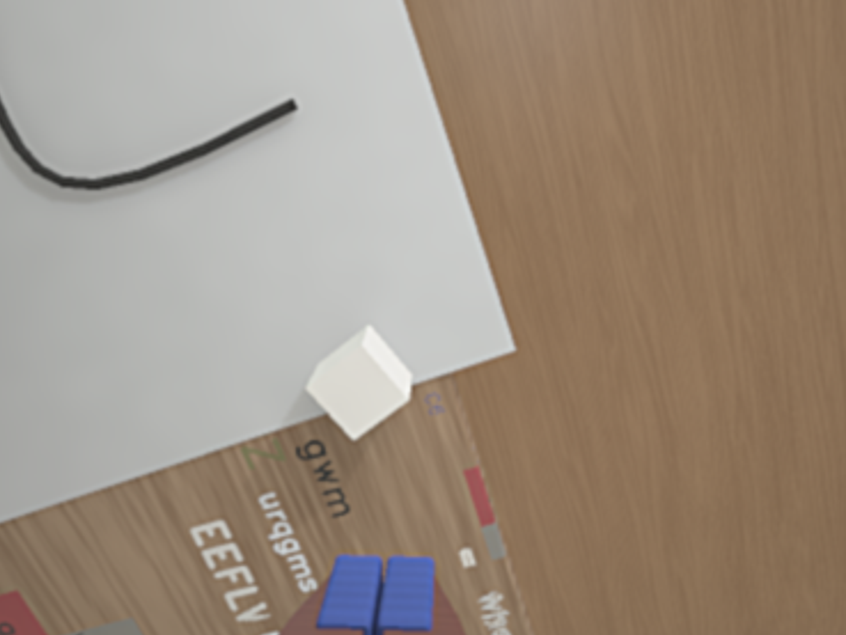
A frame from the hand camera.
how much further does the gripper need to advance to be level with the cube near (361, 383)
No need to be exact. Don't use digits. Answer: seven inches
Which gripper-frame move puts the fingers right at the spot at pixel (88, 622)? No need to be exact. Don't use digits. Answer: left: nine inches, down: eight inches and forward: nine inches
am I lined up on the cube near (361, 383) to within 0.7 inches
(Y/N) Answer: N
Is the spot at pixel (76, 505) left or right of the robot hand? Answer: left
